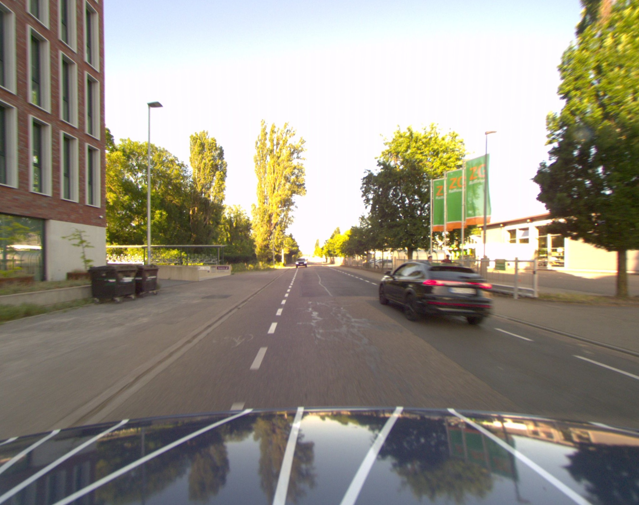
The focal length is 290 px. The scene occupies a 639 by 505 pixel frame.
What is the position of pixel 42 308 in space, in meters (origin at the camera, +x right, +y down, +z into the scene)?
(-8.11, 1.63, 7.96)

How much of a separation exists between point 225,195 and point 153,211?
15.8 meters

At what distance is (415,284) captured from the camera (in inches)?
289

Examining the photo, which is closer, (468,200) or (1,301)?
(1,301)

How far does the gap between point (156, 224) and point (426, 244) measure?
43.8 metres

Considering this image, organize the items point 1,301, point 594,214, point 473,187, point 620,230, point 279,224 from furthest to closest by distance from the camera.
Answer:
point 279,224 → point 473,187 → point 594,214 → point 620,230 → point 1,301

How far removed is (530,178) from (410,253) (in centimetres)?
1158

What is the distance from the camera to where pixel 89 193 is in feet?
45.7

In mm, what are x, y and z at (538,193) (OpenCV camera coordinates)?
(10466, -2804, 14911)

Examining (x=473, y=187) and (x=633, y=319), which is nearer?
(x=633, y=319)

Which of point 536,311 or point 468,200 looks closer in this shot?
point 536,311

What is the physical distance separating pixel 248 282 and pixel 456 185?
48.0 feet

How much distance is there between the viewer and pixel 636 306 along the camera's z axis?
10.8 m

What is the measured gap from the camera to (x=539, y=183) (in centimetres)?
1326

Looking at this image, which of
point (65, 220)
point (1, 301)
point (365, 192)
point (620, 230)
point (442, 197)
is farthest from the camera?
point (365, 192)

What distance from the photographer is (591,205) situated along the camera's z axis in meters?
11.6

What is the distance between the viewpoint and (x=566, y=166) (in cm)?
1178

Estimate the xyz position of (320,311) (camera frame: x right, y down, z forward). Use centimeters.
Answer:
(0, 181, 892)

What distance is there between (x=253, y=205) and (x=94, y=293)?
2065 inches

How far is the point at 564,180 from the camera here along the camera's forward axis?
1174cm

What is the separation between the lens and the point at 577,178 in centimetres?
1167

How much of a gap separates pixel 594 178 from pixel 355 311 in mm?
10174

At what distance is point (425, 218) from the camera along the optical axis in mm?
23525
